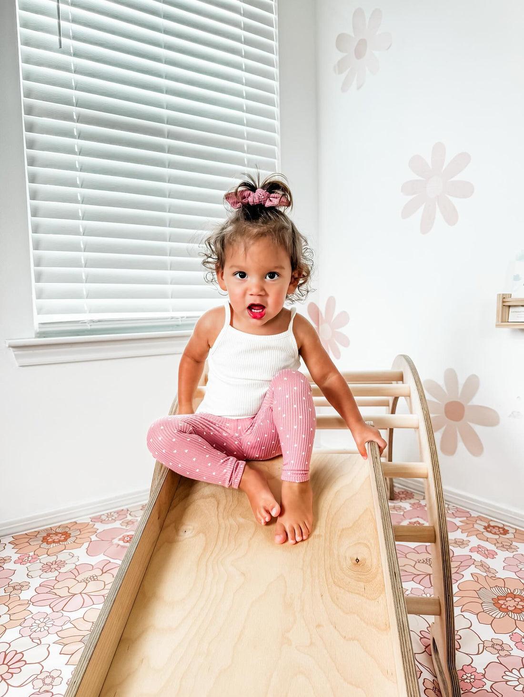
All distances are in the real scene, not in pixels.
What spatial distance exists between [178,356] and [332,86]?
1348 mm

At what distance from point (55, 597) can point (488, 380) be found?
1448 mm

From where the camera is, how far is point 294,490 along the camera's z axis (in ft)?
2.92

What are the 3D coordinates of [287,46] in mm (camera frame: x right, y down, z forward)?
(114, -1323, 2082)

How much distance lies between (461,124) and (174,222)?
1.07 m

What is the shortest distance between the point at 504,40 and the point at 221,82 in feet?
3.39

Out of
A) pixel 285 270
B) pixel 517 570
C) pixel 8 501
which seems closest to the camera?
pixel 285 270

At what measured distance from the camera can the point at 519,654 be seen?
1023mm

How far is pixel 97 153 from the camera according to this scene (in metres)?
1.66

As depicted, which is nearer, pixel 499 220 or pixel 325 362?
pixel 325 362

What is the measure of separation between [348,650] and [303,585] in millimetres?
118

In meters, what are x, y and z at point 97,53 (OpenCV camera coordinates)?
(-0.57, -1.01, 1.64)

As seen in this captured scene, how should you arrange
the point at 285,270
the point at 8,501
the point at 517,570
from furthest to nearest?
the point at 8,501, the point at 517,570, the point at 285,270

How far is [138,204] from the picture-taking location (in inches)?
69.4

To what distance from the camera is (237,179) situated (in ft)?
6.67

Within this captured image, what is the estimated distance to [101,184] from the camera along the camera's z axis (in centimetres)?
168

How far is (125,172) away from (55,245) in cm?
37

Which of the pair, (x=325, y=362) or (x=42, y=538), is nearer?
(x=325, y=362)

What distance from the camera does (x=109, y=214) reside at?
1700 millimetres

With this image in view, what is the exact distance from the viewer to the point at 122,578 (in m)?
0.70

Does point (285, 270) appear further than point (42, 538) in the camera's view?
No

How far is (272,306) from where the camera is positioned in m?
1.04

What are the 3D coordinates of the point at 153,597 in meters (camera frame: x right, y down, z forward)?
(-0.17, 0.39, 0.75)
